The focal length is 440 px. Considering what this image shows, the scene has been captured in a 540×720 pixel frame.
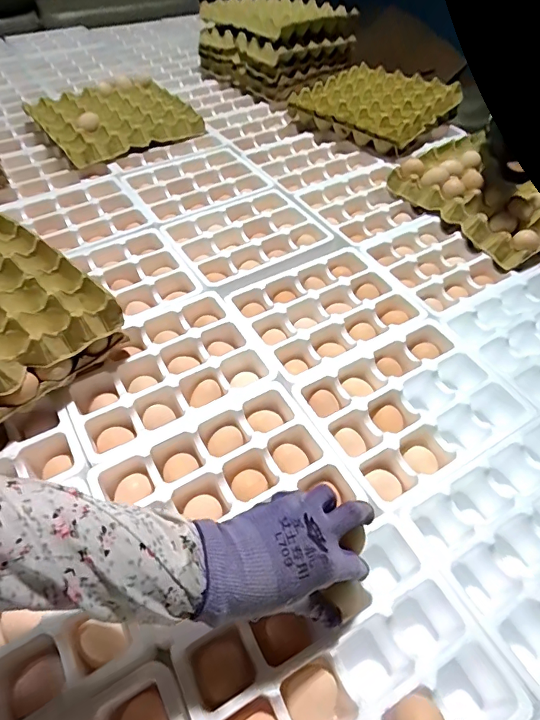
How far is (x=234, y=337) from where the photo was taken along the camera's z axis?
0.618m

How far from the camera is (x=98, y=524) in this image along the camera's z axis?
11.14 inches

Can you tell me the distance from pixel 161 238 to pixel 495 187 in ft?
1.924

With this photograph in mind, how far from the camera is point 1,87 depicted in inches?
38.43

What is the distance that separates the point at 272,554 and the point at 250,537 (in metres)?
0.021

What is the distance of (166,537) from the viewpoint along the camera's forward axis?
0.985 feet

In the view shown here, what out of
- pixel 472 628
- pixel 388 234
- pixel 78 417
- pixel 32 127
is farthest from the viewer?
pixel 32 127

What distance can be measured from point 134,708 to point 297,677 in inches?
5.58

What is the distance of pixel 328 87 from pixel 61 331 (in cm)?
86.7

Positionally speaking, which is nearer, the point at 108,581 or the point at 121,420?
the point at 108,581

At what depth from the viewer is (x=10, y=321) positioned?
0.480 metres

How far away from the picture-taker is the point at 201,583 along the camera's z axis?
0.966 ft

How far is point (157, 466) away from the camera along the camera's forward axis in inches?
19.40

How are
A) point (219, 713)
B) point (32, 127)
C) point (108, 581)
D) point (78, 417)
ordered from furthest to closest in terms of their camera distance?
point (32, 127)
point (78, 417)
point (219, 713)
point (108, 581)

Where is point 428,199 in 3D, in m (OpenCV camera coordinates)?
(0.282, -0.284, 0.773)

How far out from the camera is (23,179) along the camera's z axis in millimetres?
812

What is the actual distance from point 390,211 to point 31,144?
0.739m

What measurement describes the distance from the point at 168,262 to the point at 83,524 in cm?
49.3

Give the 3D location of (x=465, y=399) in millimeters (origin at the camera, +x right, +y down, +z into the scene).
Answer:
(241, 49, 538)

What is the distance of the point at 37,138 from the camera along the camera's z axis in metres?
0.900

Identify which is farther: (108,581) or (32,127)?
(32,127)

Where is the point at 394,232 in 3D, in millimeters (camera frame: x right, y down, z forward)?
(214, -220, 750)

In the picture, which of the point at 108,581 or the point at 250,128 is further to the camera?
the point at 250,128
